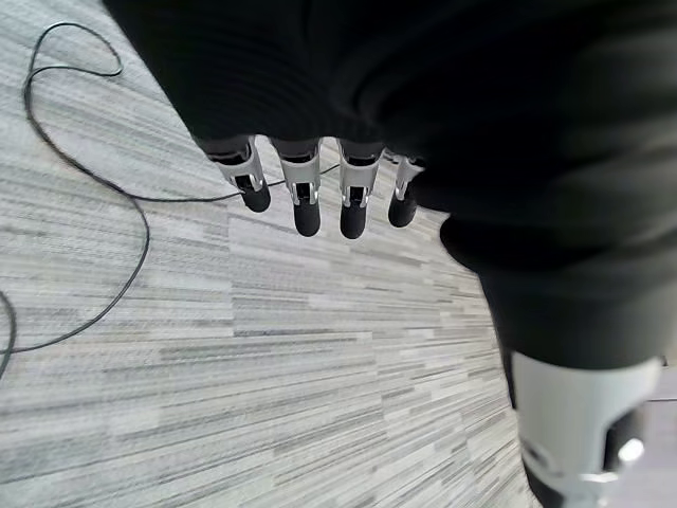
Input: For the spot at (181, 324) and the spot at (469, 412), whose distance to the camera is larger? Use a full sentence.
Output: Depth comparison of the spot at (181, 324) and the spot at (469, 412): the farther is the spot at (469, 412).
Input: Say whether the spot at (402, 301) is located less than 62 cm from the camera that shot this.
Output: Nope.
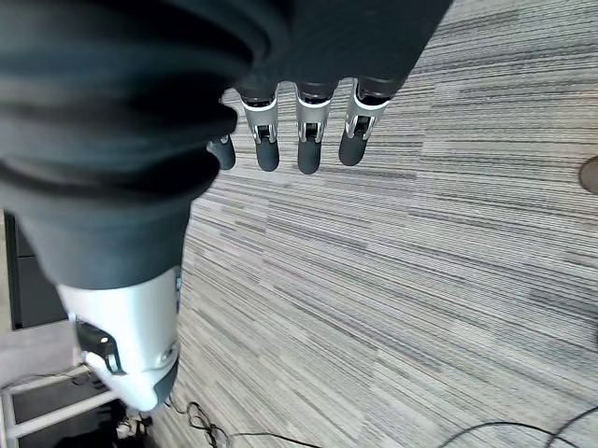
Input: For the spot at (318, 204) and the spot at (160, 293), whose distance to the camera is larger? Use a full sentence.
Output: Depth comparison of the spot at (318, 204) and the spot at (160, 293): the farther is the spot at (318, 204).
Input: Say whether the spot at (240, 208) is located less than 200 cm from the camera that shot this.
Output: Yep.
